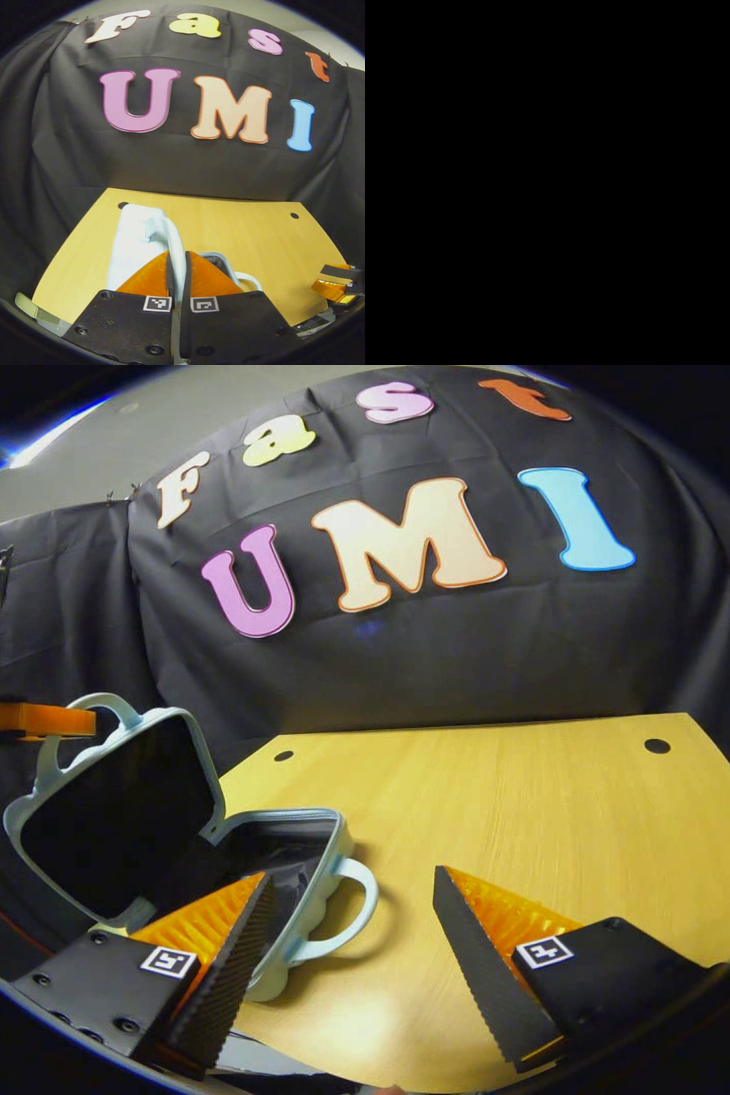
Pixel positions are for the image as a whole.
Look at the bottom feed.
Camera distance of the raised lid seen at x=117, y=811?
27.5 cm
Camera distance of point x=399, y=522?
56.8 cm
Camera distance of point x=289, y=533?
64.2 cm
